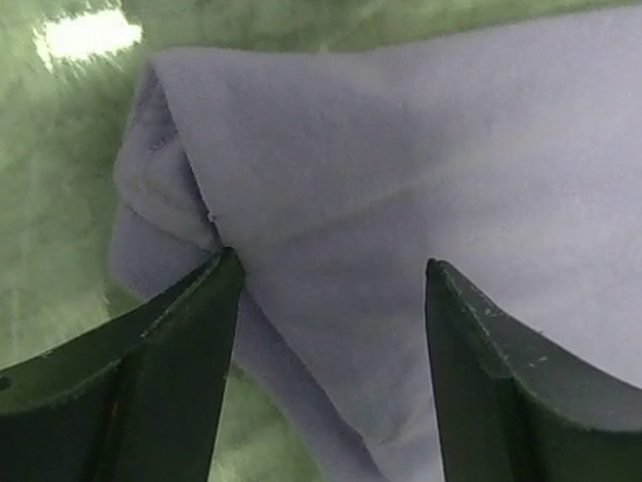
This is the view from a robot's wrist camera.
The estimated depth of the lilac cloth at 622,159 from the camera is 16 cm.
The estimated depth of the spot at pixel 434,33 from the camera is 15 cm.
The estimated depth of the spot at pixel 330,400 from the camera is 17 cm.
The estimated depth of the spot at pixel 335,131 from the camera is 15 cm.
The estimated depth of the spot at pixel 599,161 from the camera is 16 cm.
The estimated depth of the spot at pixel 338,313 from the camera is 16 cm.
